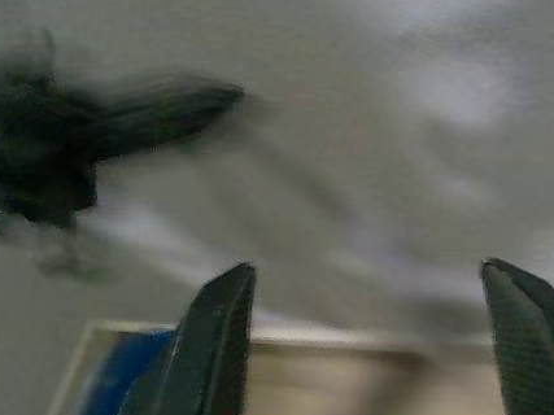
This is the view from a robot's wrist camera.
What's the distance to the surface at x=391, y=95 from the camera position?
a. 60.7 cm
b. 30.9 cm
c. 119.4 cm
b
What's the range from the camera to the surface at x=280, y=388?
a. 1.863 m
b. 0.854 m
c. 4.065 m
b
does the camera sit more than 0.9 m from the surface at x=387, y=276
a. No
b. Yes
a
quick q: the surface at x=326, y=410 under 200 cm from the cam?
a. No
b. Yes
b
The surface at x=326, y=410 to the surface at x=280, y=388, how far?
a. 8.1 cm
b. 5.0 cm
a
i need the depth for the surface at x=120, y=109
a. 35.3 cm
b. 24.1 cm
b
